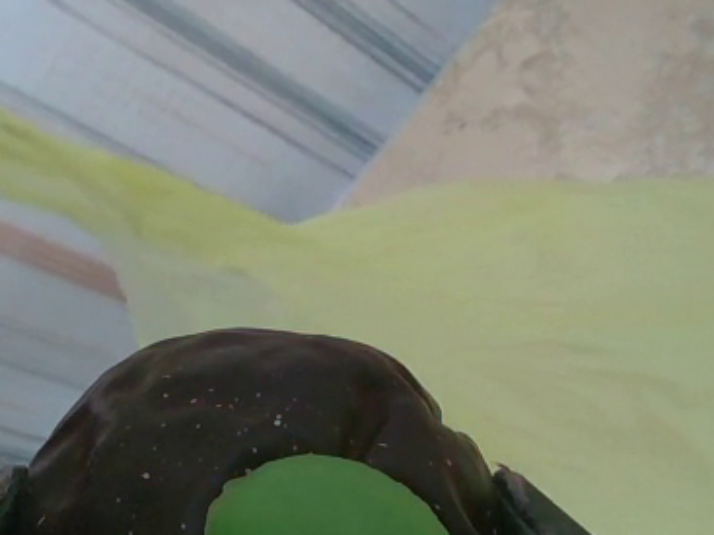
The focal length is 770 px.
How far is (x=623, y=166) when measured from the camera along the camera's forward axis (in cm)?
43.4

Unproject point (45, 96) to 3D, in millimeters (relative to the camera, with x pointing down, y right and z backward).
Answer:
(-128, -232, -545)

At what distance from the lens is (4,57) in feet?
1.702

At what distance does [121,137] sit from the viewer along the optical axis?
1.928ft

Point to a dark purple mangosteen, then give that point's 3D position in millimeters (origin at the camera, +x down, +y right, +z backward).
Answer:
(218, 413), at (17, -17, -91)

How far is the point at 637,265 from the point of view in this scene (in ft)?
1.302

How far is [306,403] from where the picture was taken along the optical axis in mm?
92

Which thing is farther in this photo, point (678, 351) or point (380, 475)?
point (678, 351)

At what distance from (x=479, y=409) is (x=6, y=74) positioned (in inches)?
15.69

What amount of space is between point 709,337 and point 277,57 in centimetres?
37.6

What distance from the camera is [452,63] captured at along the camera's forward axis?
575mm

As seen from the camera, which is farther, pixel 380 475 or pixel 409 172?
pixel 409 172

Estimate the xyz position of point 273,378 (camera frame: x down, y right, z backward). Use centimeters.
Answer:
(1.4, -1.1, -9.6)

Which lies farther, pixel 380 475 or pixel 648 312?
pixel 648 312

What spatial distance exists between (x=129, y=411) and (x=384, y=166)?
1.655 feet

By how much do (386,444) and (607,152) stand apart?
1.270 feet

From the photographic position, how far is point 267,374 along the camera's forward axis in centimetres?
9.6

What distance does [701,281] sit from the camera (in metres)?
0.374
